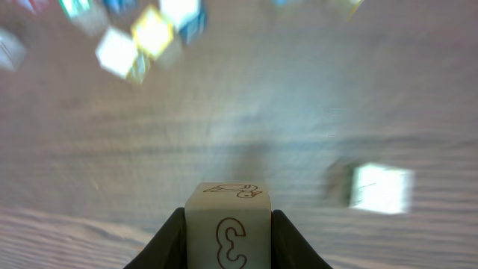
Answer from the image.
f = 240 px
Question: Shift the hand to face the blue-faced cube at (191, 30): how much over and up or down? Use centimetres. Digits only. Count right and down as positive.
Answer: (-4.6, -6.5)

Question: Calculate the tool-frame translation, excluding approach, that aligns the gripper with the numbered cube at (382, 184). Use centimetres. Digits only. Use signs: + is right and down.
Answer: (13.2, 6.2)

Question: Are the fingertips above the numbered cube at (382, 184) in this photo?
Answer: no

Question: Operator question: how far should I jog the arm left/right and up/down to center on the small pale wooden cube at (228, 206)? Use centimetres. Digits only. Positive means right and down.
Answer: (-0.3, -1.6)

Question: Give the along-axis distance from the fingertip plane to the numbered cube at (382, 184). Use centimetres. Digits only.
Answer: 10.9

